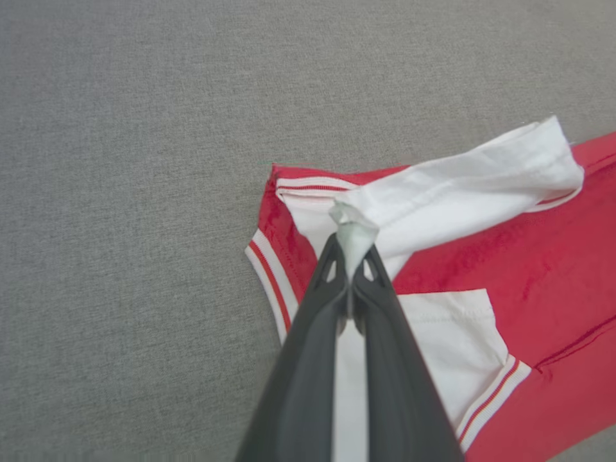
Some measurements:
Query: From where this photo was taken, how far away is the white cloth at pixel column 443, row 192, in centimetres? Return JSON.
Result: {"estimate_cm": 11.9}
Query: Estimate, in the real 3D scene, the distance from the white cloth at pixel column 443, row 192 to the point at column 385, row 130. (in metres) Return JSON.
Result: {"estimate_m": 0.129}
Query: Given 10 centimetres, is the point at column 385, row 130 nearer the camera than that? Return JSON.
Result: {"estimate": false}
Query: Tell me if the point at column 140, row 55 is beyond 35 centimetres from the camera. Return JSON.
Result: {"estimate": false}
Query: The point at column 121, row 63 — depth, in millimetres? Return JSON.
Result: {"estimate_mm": 235}
